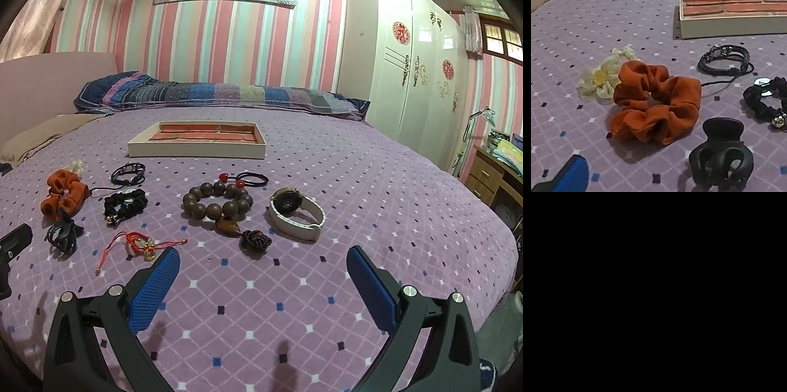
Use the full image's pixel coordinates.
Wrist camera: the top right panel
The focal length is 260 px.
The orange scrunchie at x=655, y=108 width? 0.084 meters.
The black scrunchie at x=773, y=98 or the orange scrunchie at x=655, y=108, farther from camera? The black scrunchie.
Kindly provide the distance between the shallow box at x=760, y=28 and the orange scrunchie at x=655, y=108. 0.299 meters.
